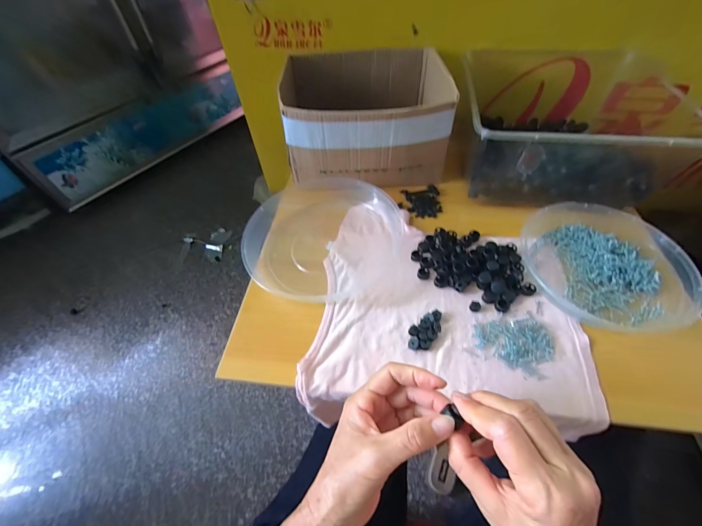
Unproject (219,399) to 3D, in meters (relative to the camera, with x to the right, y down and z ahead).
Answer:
(-0.367, 0.381, 0.855)

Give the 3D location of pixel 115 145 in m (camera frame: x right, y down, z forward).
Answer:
(-0.954, -0.476, 1.238)

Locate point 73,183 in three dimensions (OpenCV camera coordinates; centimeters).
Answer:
(-106.9, -30.5, 117.7)

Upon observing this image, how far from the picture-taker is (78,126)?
1121 millimetres

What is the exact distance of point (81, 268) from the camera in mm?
1158

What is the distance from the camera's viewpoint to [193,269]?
1126 millimetres

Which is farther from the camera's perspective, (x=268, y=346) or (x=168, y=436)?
(x=168, y=436)

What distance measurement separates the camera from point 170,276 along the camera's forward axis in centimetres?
111.1

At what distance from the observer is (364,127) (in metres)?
0.448

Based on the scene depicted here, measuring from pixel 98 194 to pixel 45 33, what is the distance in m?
0.695

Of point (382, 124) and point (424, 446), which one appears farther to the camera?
point (382, 124)

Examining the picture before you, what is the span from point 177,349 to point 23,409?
40.6 centimetres

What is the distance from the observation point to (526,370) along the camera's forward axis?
1.158 feet

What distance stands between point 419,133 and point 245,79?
1.428 feet

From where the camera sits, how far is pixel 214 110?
4.880 ft

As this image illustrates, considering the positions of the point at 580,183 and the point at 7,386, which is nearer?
the point at 580,183

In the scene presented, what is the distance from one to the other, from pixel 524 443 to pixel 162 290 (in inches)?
46.44

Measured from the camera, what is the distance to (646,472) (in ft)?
2.330

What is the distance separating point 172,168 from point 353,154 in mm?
1224

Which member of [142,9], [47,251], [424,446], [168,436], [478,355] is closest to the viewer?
[424,446]

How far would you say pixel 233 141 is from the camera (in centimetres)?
139.3

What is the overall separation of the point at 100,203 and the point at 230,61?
105.9cm

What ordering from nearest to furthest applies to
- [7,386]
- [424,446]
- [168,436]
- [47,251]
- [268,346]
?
[424,446] < [268,346] < [168,436] < [7,386] < [47,251]
